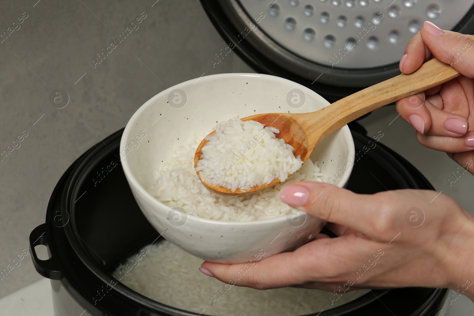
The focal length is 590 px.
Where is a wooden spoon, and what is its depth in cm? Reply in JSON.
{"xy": [340, 113], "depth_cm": 35.4}
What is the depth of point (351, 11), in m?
0.42
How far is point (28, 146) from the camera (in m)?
0.47
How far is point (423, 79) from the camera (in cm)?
36.0
